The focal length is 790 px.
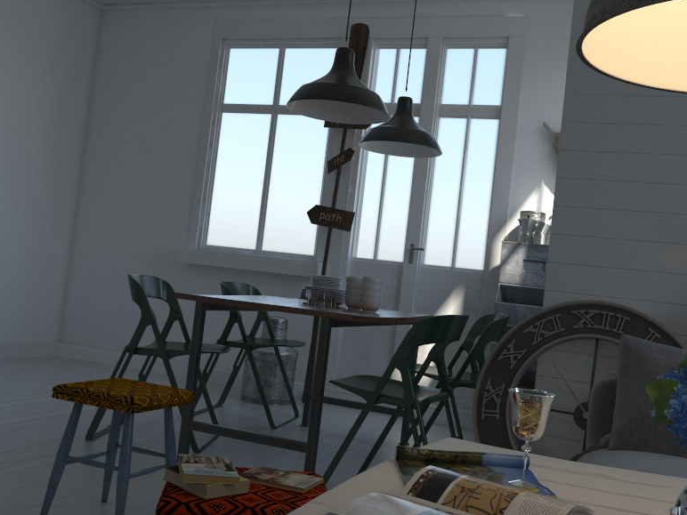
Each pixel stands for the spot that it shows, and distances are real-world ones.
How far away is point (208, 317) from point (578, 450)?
443cm

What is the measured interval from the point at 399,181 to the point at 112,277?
3139mm

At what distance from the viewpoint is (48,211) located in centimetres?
798

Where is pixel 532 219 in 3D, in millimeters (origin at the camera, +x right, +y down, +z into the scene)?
(1504, -304, 6208)

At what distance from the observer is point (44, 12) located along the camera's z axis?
768 centimetres

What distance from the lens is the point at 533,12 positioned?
6.56 metres

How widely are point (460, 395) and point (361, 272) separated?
138cm

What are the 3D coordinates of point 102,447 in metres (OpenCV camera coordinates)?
(-1.36, 1.08, 4.57)

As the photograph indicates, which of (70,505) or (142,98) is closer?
(70,505)

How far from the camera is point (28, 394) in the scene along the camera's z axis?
5959 millimetres

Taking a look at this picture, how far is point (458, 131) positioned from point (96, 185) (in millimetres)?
3826

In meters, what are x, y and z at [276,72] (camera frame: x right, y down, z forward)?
(-0.64, -1.77, 7.57)

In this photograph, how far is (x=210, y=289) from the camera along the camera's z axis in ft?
25.0

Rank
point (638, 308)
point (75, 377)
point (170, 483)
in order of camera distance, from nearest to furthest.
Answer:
point (170, 483)
point (638, 308)
point (75, 377)

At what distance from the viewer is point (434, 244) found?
683 centimetres

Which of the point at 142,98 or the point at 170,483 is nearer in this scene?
the point at 170,483

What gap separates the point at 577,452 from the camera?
3944 millimetres

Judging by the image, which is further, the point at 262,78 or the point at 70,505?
the point at 262,78

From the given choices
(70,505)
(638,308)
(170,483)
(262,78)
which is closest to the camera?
(170,483)

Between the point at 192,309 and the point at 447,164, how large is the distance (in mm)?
2820

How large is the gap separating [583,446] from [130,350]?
2598 millimetres

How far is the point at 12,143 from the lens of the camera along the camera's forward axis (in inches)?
295

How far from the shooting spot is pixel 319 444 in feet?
17.2
